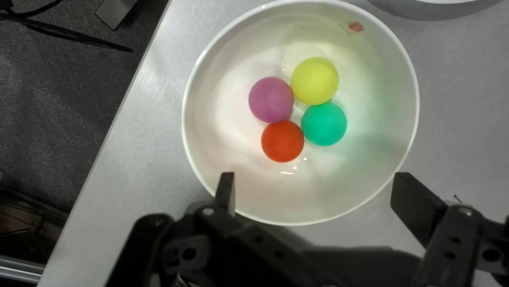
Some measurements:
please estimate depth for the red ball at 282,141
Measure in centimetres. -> 27.9 cm
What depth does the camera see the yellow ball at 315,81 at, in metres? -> 0.238 m
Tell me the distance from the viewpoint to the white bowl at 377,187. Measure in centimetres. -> 24.4 cm
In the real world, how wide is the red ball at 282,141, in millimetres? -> 42 mm
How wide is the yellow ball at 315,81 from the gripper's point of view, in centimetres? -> 4.2 cm
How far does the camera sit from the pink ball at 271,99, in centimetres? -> 25.7 cm
